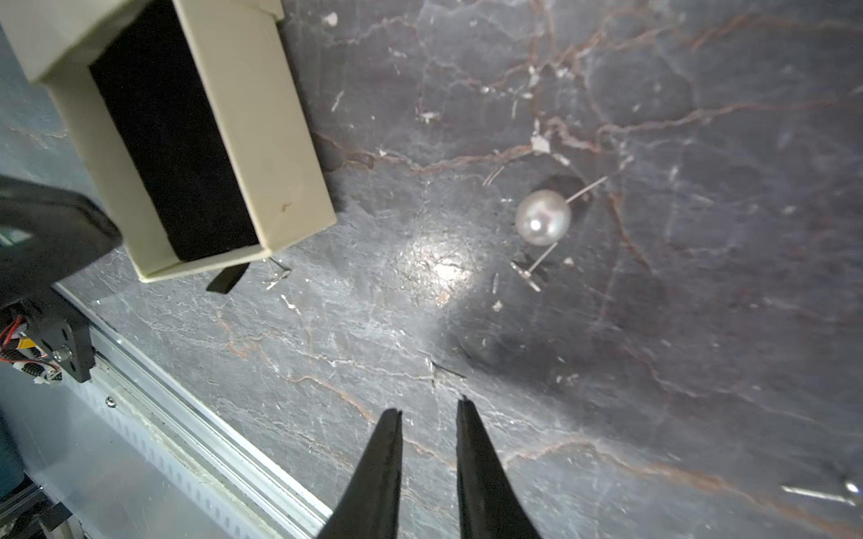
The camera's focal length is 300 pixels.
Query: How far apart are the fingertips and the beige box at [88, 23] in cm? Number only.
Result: 15.7
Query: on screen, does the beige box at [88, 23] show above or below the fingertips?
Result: above
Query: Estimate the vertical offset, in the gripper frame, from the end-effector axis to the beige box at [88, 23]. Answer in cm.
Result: up: 10.7
